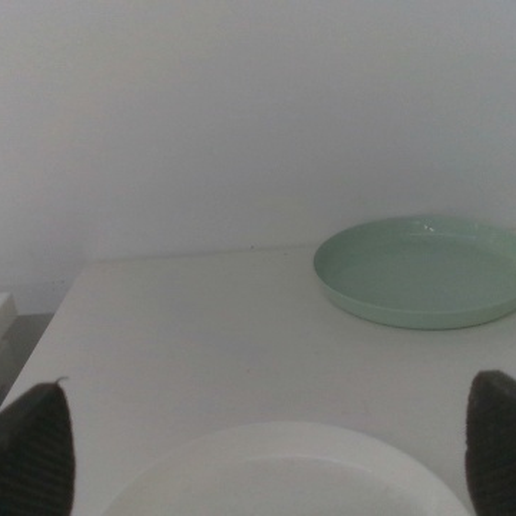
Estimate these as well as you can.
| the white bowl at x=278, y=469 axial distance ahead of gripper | 7.8in. |
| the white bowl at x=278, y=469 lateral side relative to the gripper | Right. |
